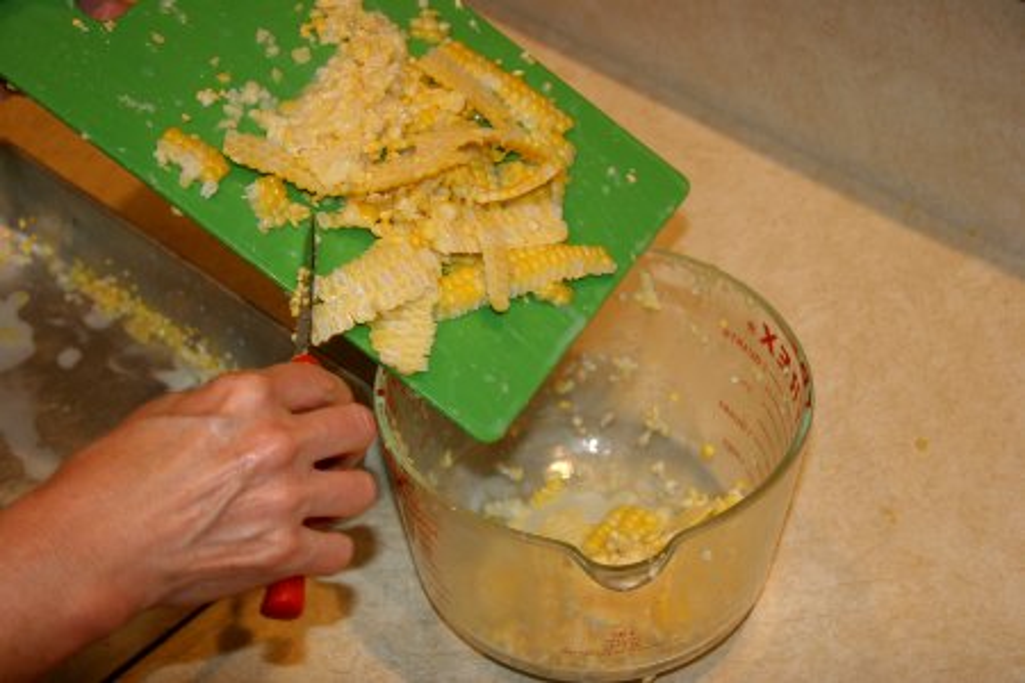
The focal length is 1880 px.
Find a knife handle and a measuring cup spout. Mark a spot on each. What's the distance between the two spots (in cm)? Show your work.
Knife handle: pixel (292, 586), depth ≈ 82.7 cm
Measuring cup spout: pixel (625, 572), depth ≈ 83.4 cm
Offset in the image plane ≈ 14.7 cm
Depth offset = 83.4 − 82.7 = 0.7 cm
Total distance = √(offset in the image plane² + depth offset²) = √(14.7² + 0.7²) = 14.7 cm
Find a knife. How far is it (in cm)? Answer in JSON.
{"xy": [292, 588], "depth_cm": 82.7}
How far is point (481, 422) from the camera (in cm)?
87.7
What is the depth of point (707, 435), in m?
1.018
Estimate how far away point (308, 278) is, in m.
0.899
